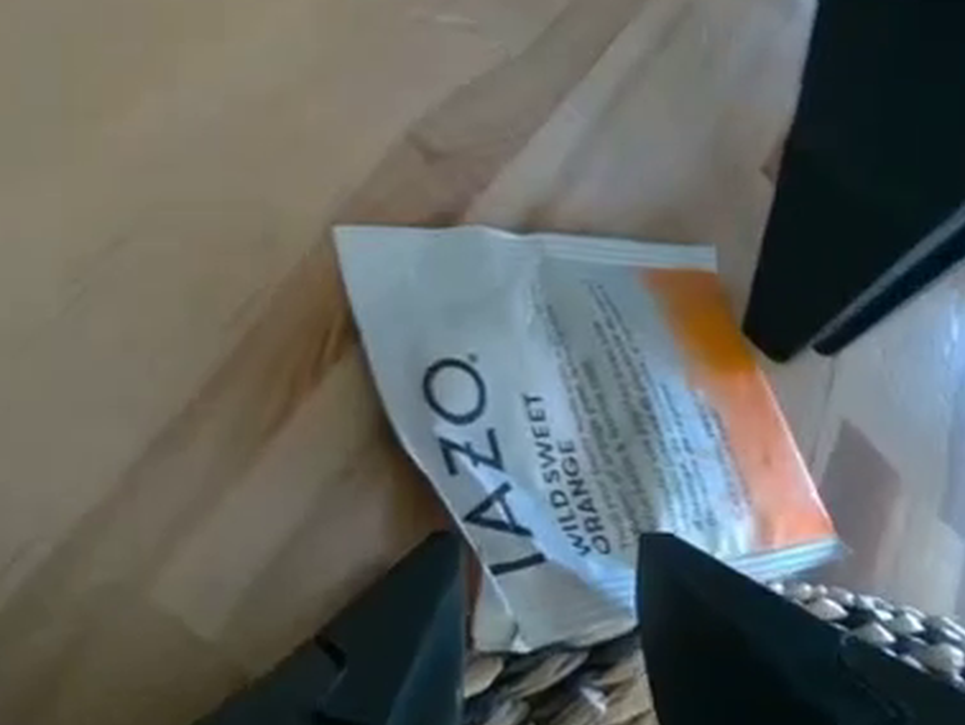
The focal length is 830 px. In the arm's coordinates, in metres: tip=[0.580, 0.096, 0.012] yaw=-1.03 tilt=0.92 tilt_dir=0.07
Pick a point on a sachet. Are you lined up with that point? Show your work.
Sachet: pixel (509, 611)
Going straight down, the gripper lands at: (558, 567)
Gap right in the picture: about -0.009 m
Gap up in the picture: about -0.007 m
Picture right, in the arm's axes = (cos(yaw), sin(yaw)) = (cos(-1.03), sin(-1.03)) = (0.515, -0.857)
Picture up, in the arm's axes = (-sin(yaw), cos(yaw)) = (0.857, 0.515)
Move = gap right * picture right + gap up * picture up = -0.009 * (0.515, -0.857) + (-0.007) * (0.857, 0.515) = (-0.011, 0.004) m
New position = tip + move = (0.580, 0.096) + (-0.011, 0.004) = (0.569, 0.100) m
Distance to move = sqrt((-0.011)^2 + 0.004^2) = 0.012 m
Lined up (within 0.02 m)? 0.012 < 0.02, so yes
